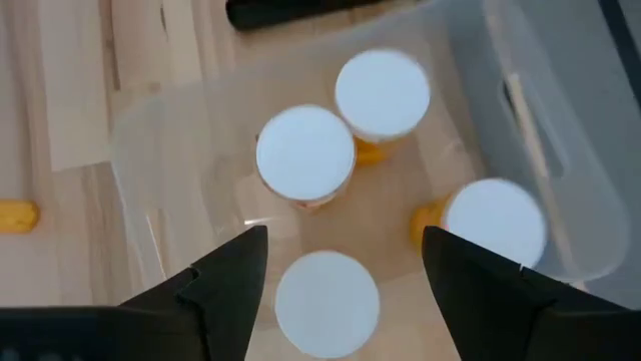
How far are the gripper fingertips from the round white cap at (495, 217)? Answer: 73mm
